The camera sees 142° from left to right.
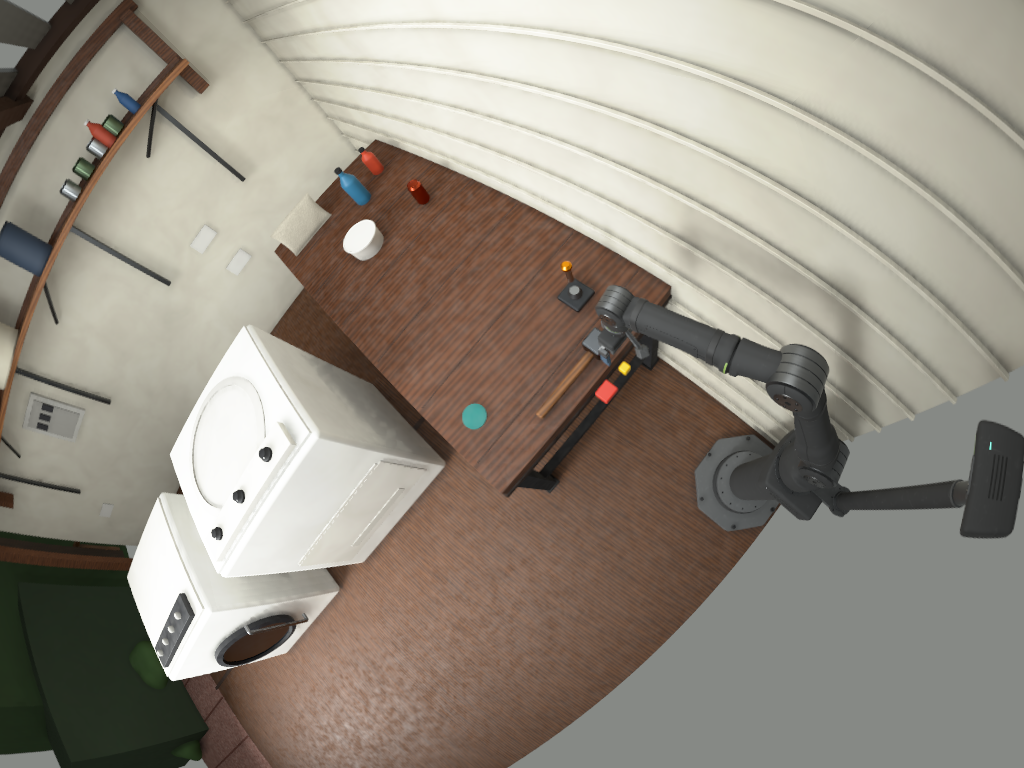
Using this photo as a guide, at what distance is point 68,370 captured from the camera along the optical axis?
164.6 cm

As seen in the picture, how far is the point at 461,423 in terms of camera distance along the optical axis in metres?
1.416

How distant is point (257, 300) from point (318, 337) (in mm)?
631

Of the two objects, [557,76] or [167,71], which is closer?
[557,76]

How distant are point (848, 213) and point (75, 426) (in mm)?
4114

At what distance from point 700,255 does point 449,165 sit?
1311 millimetres

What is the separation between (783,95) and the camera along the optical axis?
1.447 ft

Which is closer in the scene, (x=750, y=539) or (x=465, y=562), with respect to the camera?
(x=750, y=539)

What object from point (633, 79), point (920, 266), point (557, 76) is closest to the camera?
point (920, 266)

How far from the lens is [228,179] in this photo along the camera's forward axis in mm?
1995

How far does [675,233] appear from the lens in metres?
1.043

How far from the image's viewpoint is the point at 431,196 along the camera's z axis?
177.9 centimetres

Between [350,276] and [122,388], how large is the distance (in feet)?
7.327

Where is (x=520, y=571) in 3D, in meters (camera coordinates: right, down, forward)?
(0.043, 0.957, 1.957)

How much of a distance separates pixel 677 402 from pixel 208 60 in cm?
328.0

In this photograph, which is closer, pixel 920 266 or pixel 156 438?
pixel 920 266

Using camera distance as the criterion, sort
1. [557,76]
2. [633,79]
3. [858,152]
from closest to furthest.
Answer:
1. [858,152]
2. [633,79]
3. [557,76]

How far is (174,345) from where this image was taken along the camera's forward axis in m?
2.334

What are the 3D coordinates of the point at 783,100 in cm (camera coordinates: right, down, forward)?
(43.7, -45.6, 44.9)

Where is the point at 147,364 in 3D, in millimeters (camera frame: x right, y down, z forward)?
(-2695, -144, 2206)

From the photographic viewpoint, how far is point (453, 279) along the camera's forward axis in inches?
62.84

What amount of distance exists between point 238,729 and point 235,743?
0.249m

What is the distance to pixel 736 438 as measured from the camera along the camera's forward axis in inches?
70.02
